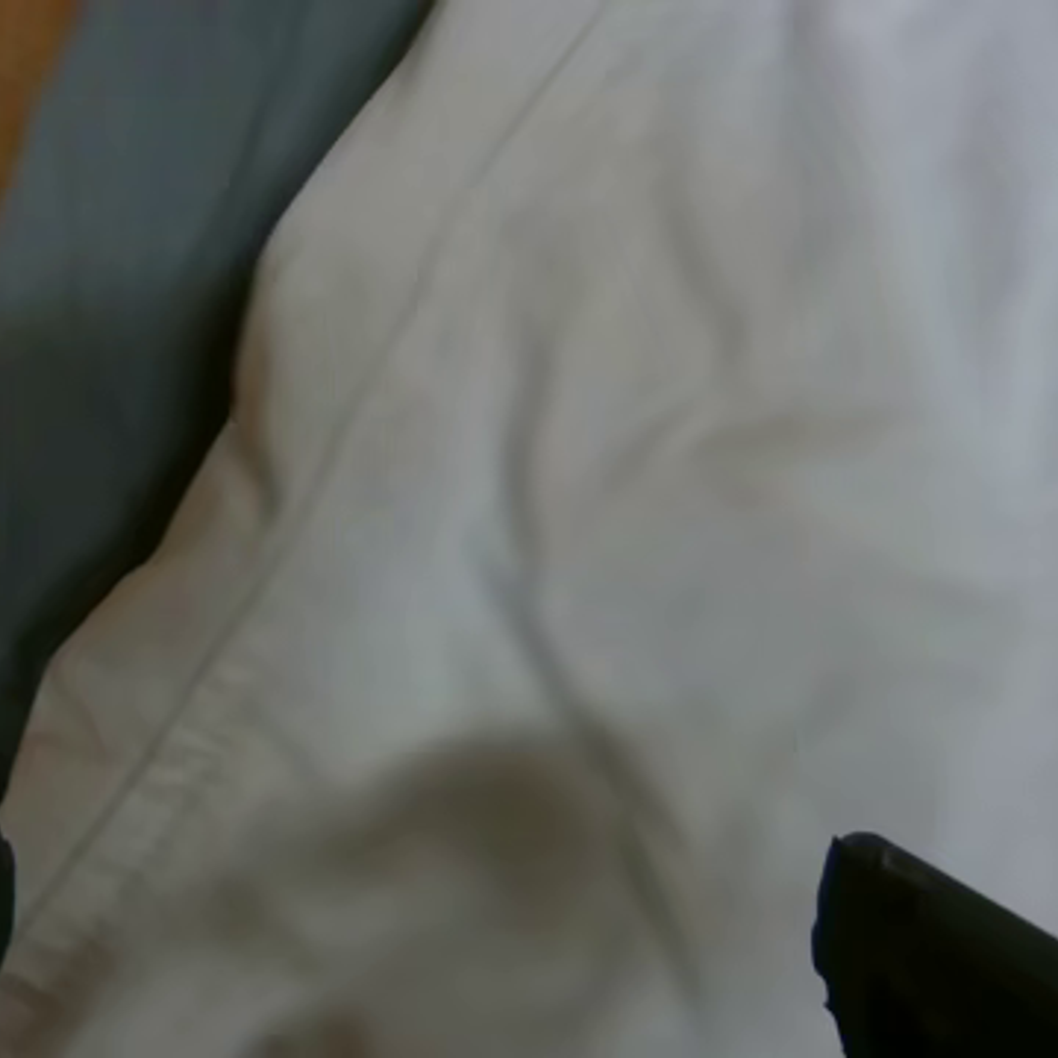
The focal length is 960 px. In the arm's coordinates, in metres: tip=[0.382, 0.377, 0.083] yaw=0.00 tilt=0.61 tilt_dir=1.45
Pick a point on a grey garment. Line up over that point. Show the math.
Grey garment: pixel (204, 98)
Where the gripper would land: (391, 816)
Gap right in the image: about -0.031 m
Gap up in the image: about 0.109 m
Image right, in the arm's axes = (cos(yaw), sin(yaw)) = (cos(0.00), sin(0.00)) = (1.000, 0.000)
Image up, in the arm's axes = (-sin(yaw), cos(yaw)) = (0.000, 1.000)
Move = gap right * image right + gap up * image up = -0.031 * (1.000, 0.000) + 0.109 * (0.000, 1.000) = (-0.031, 0.109) m
Target = tip + move = (0.382, 0.377) + (-0.031, 0.109) = (0.351, 0.486) m
Length of the move = sqrt((-0.031)^2 + 0.109^2) = 0.113 m
Lined up to begin with (within 0.02 m)? 0.113 >= 0.02, so no
